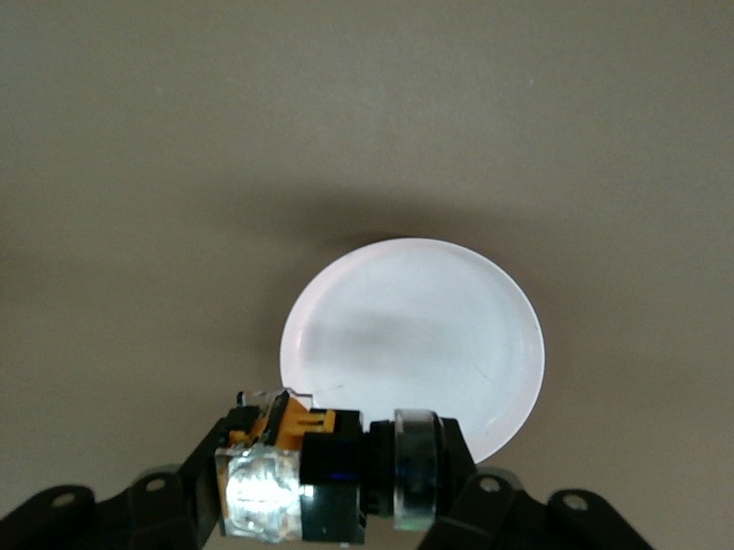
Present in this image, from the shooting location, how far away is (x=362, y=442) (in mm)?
135

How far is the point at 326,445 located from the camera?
5.09 inches

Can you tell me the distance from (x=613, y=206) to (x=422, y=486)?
0.251 metres

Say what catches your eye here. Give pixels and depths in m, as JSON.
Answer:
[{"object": "orange switch", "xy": [327, 473], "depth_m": 0.125}]

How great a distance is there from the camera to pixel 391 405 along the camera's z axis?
0.335 meters

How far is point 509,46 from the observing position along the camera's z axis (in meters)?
0.276

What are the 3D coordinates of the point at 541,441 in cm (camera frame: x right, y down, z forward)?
(13.3, 12.8, 34.2)

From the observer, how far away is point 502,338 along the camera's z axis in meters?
0.317

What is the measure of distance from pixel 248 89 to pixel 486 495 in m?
0.275

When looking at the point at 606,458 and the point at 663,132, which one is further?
the point at 606,458

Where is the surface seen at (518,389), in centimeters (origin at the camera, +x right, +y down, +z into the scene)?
(10.7, 8.1, 31.7)

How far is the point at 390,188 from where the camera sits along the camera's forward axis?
11.85 inches

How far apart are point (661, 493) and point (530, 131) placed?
301 mm

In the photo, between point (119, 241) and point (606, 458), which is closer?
point (119, 241)

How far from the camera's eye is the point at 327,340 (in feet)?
1.066

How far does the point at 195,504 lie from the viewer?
117 millimetres

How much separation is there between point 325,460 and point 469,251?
0.194 m
